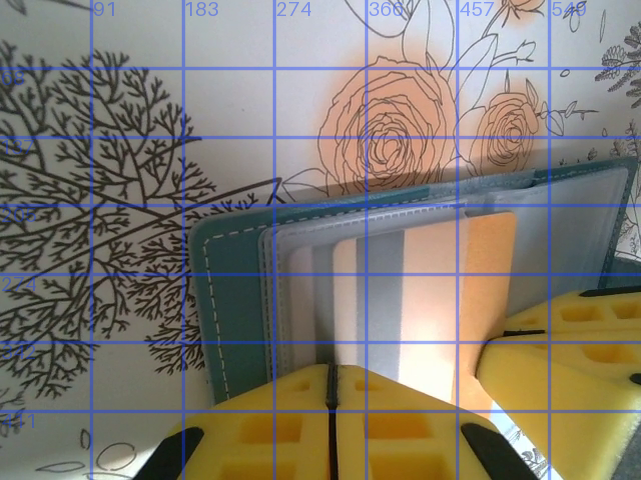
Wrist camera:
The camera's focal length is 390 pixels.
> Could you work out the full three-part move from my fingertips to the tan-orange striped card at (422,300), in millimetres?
Right 23 mm, up 15 mm, forward 13 mm.
